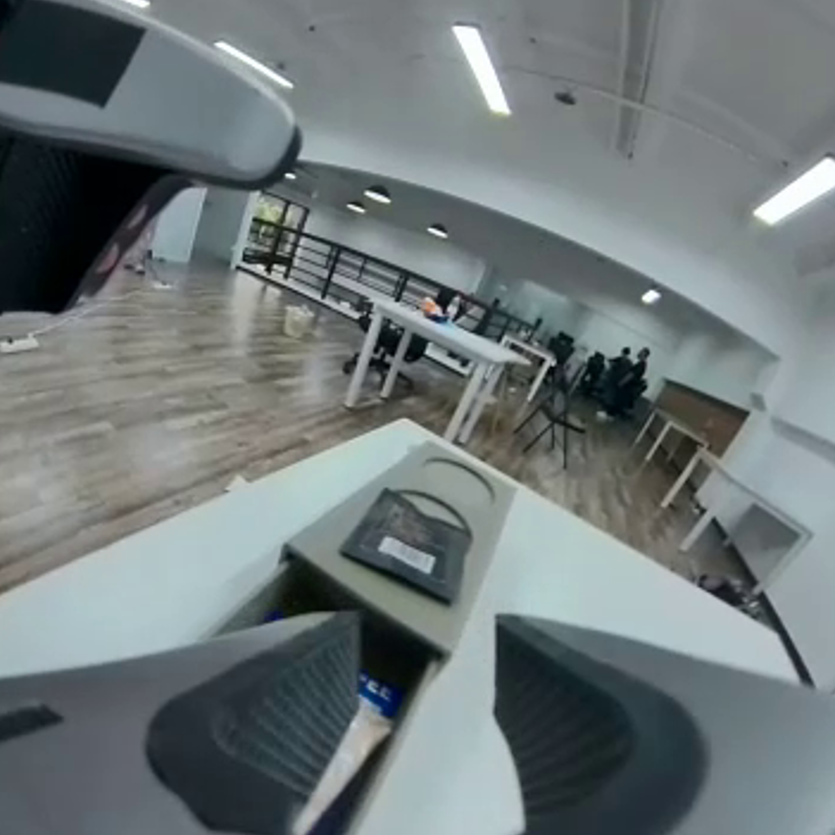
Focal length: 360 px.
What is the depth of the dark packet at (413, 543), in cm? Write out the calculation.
Physical size ≈ 7.3 cm
Endpoints: (362, 519), (461, 565)
Size in pixels = √((461 − 362)² + (565 − 519)²) = 109 px
Distance from the camera = focal length × physical size / size in pixels = 360 × 7.3 / 109 = 24.1 cm
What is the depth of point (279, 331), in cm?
320.8
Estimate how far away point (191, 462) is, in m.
1.318
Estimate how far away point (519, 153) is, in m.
3.559
